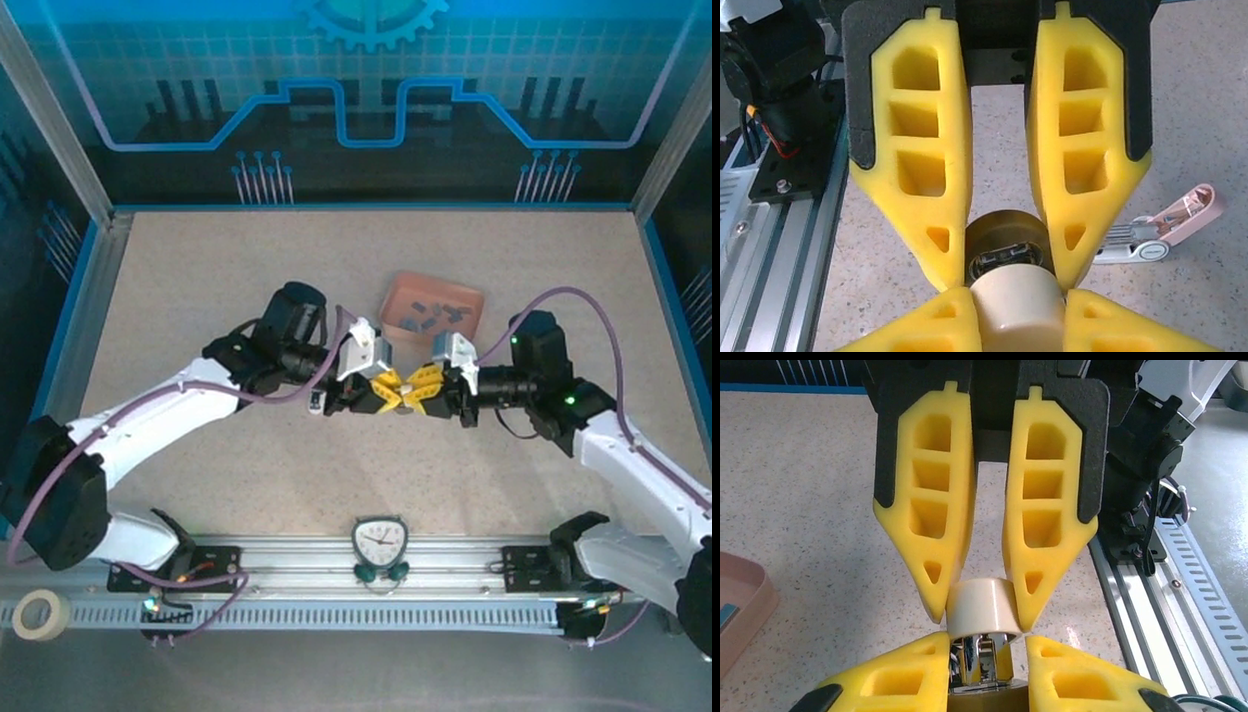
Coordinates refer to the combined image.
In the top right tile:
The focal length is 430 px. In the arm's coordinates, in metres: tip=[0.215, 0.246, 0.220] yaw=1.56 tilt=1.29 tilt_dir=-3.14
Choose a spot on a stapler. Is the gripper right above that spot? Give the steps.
Stapler: pixel (1165, 225)
Spot straight below the gripper: (1024, 315)
Error right in the picture ≈ 0.105 m
Error up in the picture ≈ 0.163 m
Picture right, in the arm's axes = (cos(yaw), sin(yaw)) = (cos(1.56), sin(1.56)) = (0.011, 1.000)
Picture up, in the arm's axes = (-sin(yaw), cos(yaw)) = (-1.000, 0.011)
Move = error right × picture right + error up × picture up = 0.105 × (0.011, 1.000) + 0.163 × (-1.000, 0.011) = (-0.162, 0.107) m
Target = tip + move = (0.215, 0.246) + (-0.162, 0.107) = (0.053, 0.353) m
Length of the move = √((-0.162)² + 0.107²) = 0.194 m
Lined up (within 0.02 m)? 0.194 ≥ 0.02, so no
